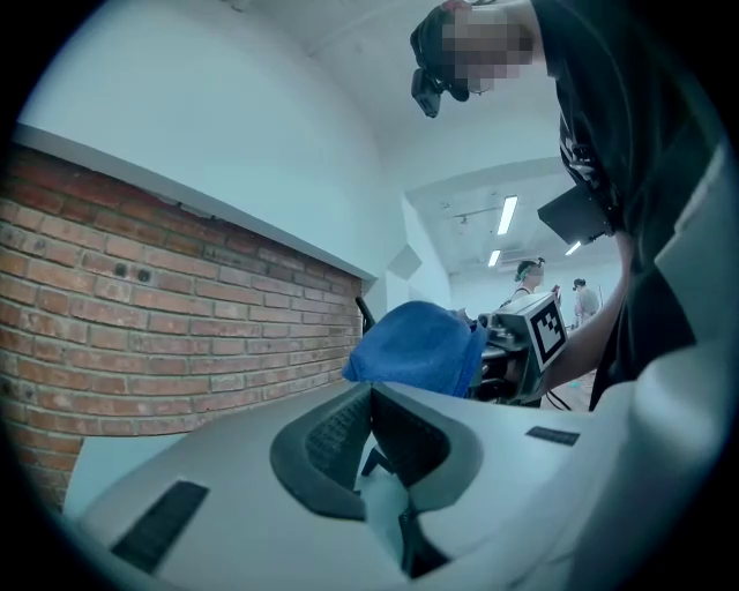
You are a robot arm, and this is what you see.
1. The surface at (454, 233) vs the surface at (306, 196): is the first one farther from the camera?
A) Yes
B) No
A
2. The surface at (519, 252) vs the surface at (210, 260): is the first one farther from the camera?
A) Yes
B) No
A
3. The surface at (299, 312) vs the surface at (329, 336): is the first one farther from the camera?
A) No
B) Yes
A
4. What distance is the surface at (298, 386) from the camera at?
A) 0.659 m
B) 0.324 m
A
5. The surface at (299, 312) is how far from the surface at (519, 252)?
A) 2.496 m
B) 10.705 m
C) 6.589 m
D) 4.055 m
C
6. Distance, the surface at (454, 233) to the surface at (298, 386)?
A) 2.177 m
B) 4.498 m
B
